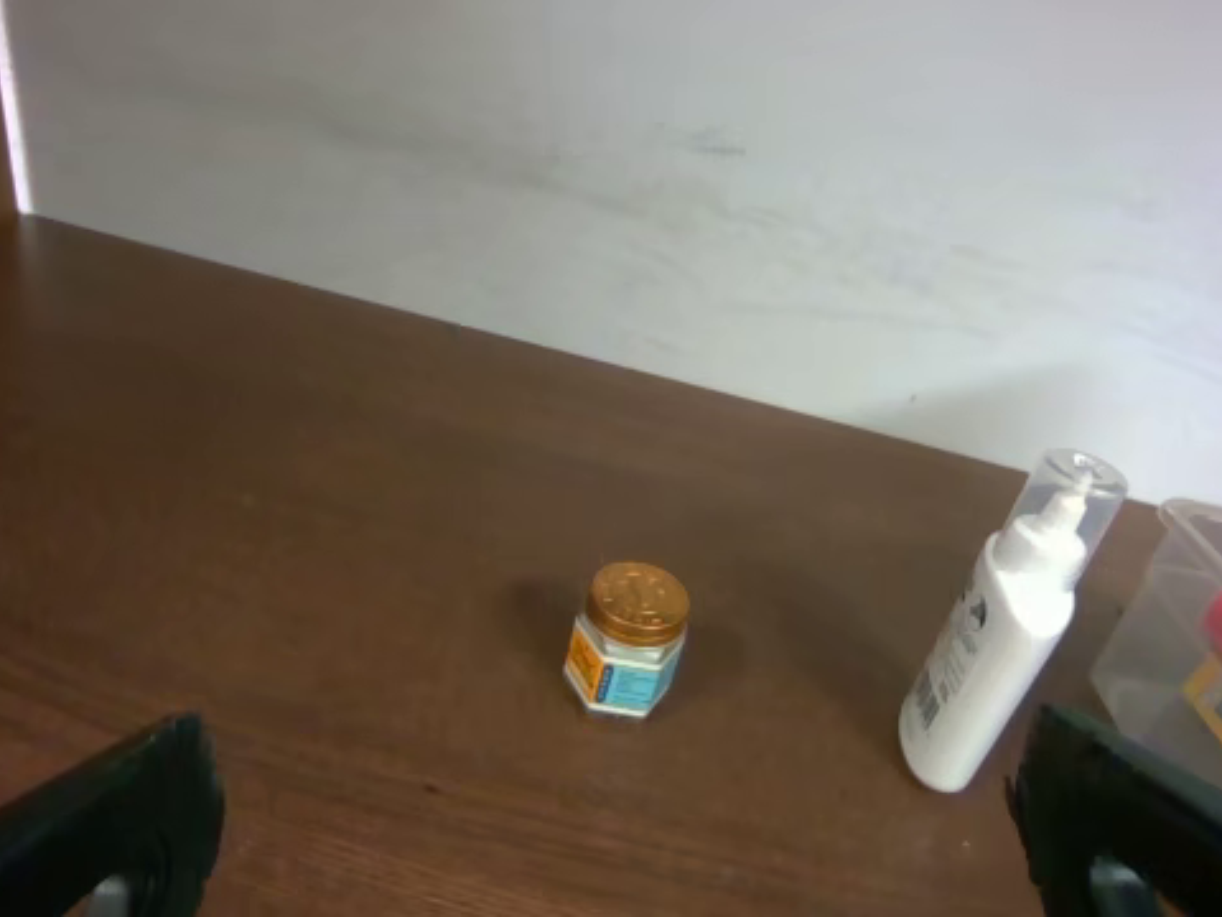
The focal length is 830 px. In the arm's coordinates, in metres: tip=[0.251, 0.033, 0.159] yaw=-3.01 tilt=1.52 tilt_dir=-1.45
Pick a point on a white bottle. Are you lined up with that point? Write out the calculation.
White bottle: pixel (1011, 615)
Spot straight below the gripper: below the picture
Offset right in the picture ~ 0.156 m
Offset up in the picture ~ 0.160 m
Picture right, in the arm's axes = (cos(yaw), sin(yaw)) = (cos(-3.01), sin(-3.01)) = (-0.991, -0.131)
Picture up, in the arm's axes = (-sin(yaw), cos(yaw)) = (0.131, -0.991)
Move = offset right * picture right + offset up * picture up = 0.156 * (-0.991, -0.131) + 0.160 * (0.131, -0.991) = (-0.134, -0.179) m
Goal = tip + move = (0.251, 0.033) + (-0.134, -0.179) = (0.117, -0.146) m
Distance to move = sqrt((-0.134)**2 + (-0.179)**2) = 0.224 m
Lined up (within 0.02 m)? 0.224 >= 0.02, so no
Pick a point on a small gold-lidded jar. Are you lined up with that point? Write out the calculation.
Small gold-lidded jar: pixel (627, 640)
Spot straight below the gripper: below the picture
Offset right in the picture ~ 0.030 m
Offset up in the picture ~ 0.172 m
Picture right, in the arm's axes = (cos(yaw), sin(yaw)) = (cos(-3.01), sin(-3.01)) = (-0.991, -0.131)
Picture up, in the arm's axes = (-sin(yaw), cos(yaw)) = (0.131, -0.991)
Move = offset right * picture right + offset up * picture up = 0.030 * (-0.991, -0.131) + 0.172 * (0.131, -0.991) = (-0.007, -0.174) m
Goal = tip + move = (0.251, 0.033) + (-0.007, -0.174) = (0.244, -0.141) m
Distance to move = sqrt((-0.007)**2 + (-0.174)**2) = 0.174 m
Lined up (within 0.02 m)? 0.174 >= 0.02, so no
